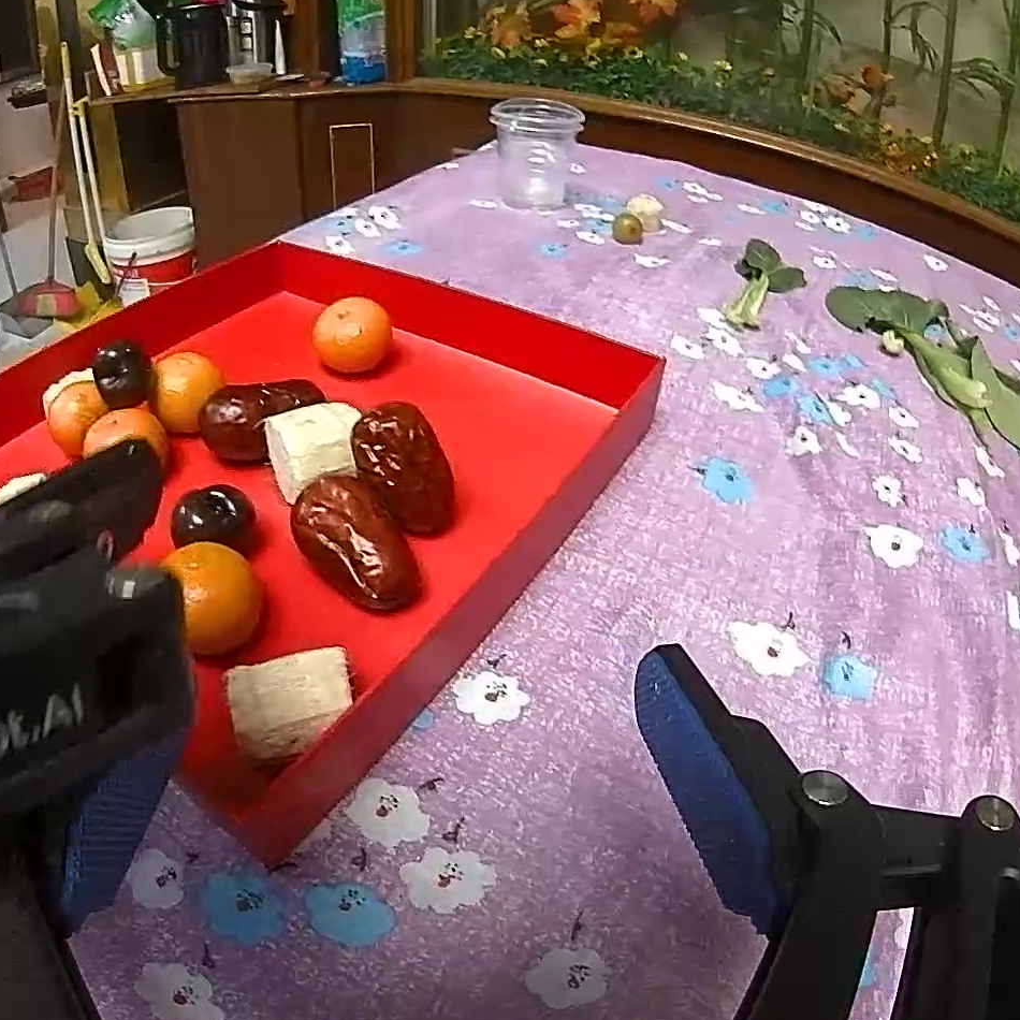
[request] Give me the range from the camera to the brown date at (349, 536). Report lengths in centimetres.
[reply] 19.6 cm
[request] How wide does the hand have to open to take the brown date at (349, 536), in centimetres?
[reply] 2.9 cm
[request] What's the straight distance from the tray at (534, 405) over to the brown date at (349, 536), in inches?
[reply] 5.1 in
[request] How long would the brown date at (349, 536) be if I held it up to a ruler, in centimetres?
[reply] 4.7 cm
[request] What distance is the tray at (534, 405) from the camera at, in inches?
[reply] 11.4 in
